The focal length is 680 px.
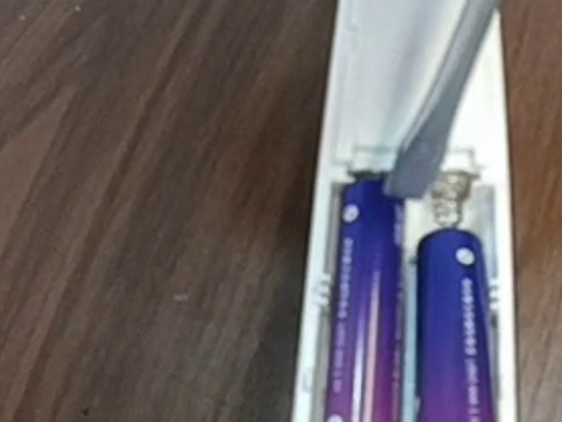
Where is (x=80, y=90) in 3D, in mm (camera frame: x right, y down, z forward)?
(-50, -29, 163)

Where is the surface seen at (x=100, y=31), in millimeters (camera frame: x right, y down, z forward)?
(-48, -46, 172)

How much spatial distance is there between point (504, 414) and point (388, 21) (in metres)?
0.068

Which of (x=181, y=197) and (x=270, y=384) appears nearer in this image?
(x=270, y=384)

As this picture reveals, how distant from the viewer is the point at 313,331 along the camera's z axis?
0.093 meters

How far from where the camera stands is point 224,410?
0.116 m

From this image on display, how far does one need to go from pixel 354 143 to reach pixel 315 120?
38 millimetres

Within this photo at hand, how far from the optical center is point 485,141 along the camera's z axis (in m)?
0.101

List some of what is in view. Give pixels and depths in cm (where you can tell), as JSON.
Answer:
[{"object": "screwdriver", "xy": [469, 29]}, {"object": "worktop", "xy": [31, 29], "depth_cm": 18.0}, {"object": "remote control", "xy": [416, 9], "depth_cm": 11.4}]

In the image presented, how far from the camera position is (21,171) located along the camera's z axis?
0.155 m

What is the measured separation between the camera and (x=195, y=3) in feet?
0.553

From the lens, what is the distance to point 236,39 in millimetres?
158

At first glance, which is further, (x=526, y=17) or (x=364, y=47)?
(x=526, y=17)

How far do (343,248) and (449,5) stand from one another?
4.9 cm

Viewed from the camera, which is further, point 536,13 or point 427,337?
point 536,13

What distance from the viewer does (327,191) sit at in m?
0.102

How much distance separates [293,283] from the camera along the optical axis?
4.90 inches
